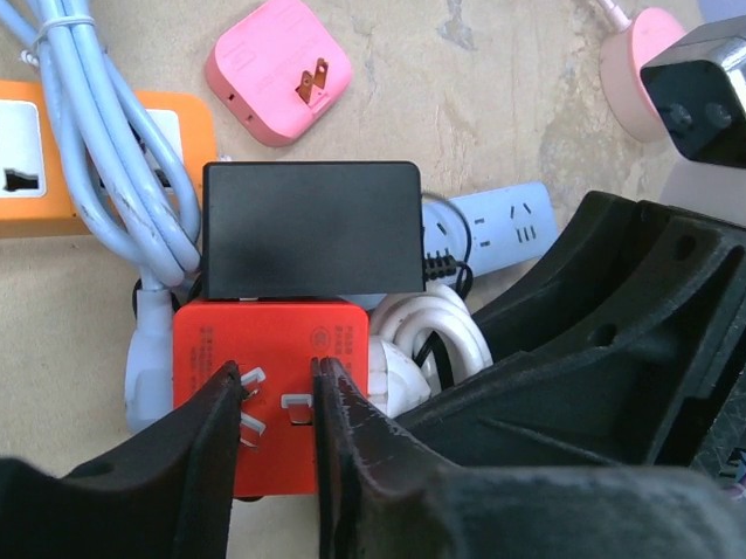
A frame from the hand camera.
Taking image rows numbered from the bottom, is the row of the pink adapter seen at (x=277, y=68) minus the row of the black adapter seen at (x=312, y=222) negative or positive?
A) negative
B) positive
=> B)
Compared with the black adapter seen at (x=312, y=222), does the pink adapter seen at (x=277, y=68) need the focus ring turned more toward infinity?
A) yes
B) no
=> A)
